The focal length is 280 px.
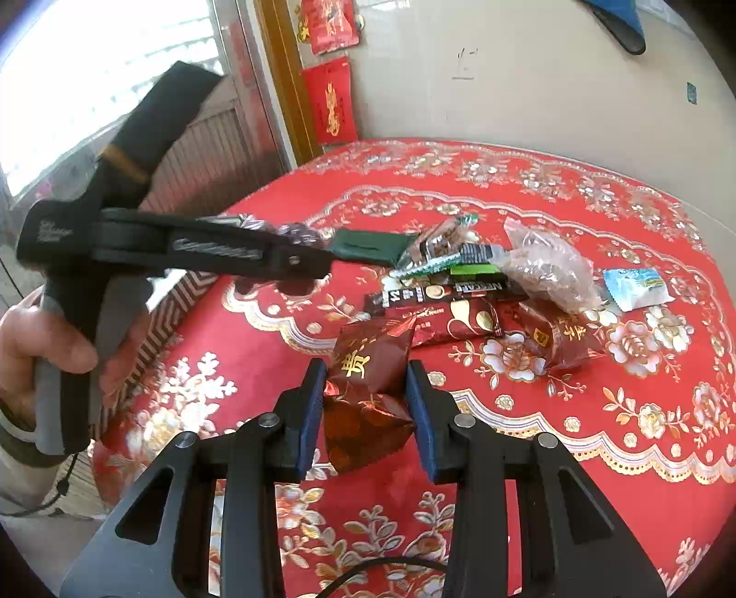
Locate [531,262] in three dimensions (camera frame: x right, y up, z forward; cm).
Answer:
(10.6, 2.4, 15.7)

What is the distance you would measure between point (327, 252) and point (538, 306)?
14.6 centimetres

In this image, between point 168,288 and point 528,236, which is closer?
point 528,236

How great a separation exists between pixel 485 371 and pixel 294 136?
82.0 centimetres

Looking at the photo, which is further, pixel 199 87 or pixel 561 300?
pixel 561 300

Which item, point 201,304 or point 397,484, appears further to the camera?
point 201,304

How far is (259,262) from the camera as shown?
0.107 m

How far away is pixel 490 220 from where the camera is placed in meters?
0.296

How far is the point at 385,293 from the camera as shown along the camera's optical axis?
22.9 cm

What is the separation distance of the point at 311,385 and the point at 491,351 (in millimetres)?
136

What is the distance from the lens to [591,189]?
1.071ft

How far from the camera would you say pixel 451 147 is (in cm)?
52.0

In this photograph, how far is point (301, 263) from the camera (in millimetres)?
161

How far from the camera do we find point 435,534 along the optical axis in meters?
0.106

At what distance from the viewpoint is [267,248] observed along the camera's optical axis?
0.108 metres

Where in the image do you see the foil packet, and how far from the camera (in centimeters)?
(368, 391), 10.5 centimeters

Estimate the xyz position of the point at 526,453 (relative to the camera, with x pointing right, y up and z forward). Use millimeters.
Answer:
(47, -45, 64)

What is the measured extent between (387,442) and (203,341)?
0.210 m
